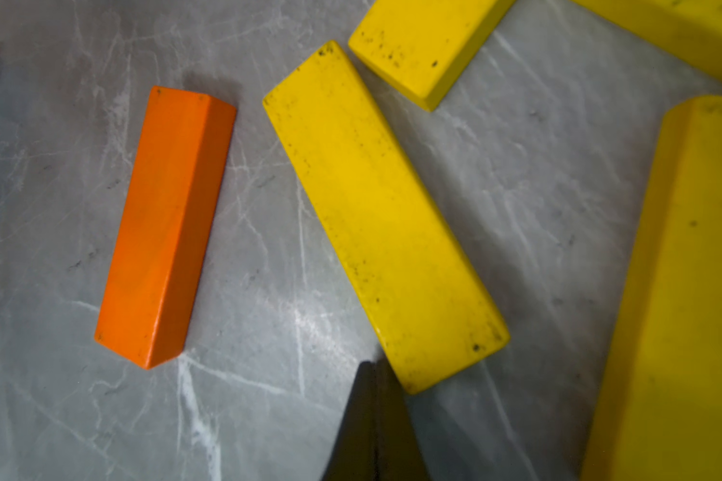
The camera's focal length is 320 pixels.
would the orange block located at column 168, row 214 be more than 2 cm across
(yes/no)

Yes

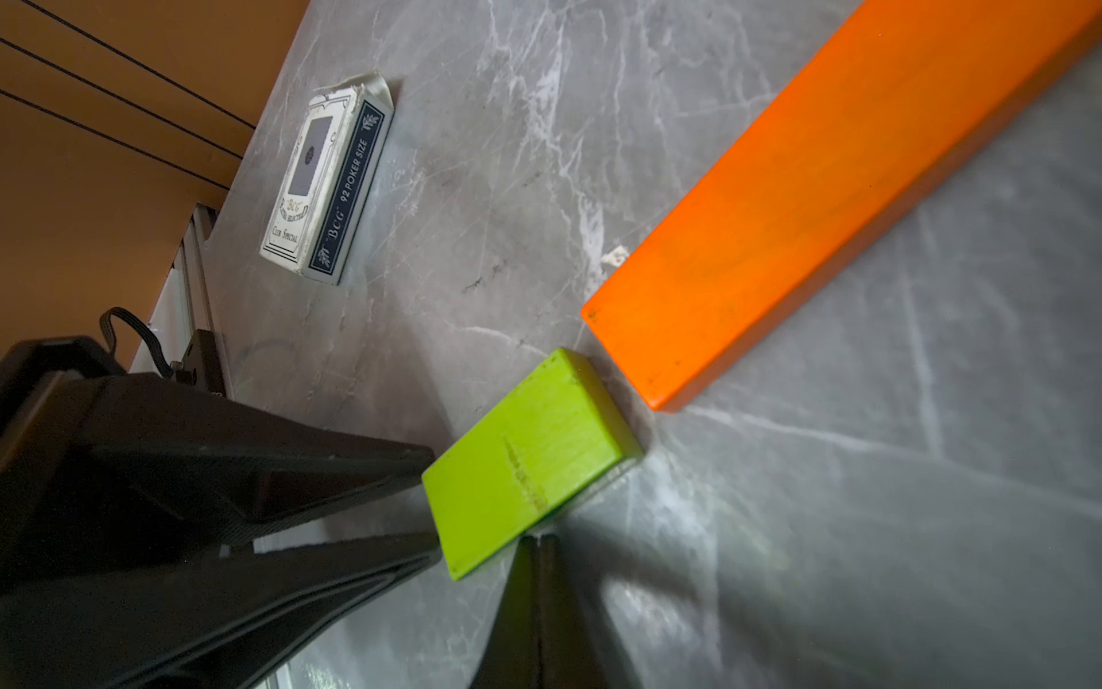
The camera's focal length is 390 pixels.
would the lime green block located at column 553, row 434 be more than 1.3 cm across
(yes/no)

Yes

